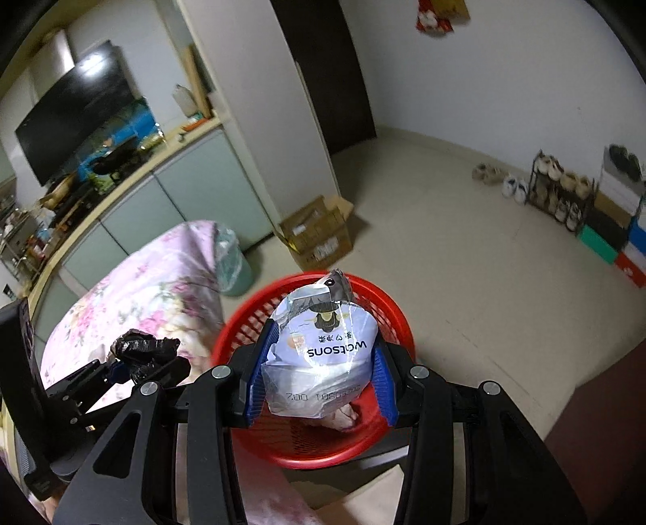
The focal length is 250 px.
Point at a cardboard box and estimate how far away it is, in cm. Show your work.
Pixel: (315, 234)
Edges: (291, 254), (352, 210)
Span in the image = sqrt((352 - 291)^2 + (254 - 210)^2) = 75 px
True span: about 32.4 cm
Depth = focal length * true span / span in the image = 250 * 32.4 / 75 = 108.0 cm
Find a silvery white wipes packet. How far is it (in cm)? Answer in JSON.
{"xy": [317, 369], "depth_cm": 8.8}
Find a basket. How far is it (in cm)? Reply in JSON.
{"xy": [286, 442], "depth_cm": 20.5}
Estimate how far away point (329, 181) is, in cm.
111.3
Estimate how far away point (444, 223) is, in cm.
114.8
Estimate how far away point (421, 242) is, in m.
1.112
